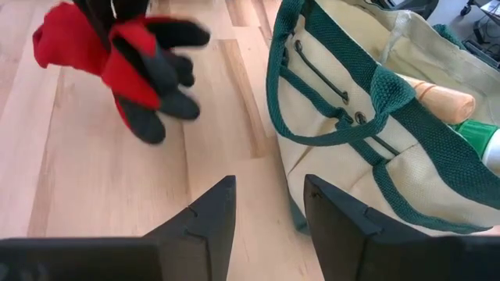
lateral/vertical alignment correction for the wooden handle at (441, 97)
Right: 9.3 centimeters, up: 3.1 centimeters
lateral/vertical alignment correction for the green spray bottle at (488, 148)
Right: 12.9 centimeters, up: 0.1 centimeters
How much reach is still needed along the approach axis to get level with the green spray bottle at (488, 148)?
4.0 centimeters
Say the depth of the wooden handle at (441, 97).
13.4 centimeters
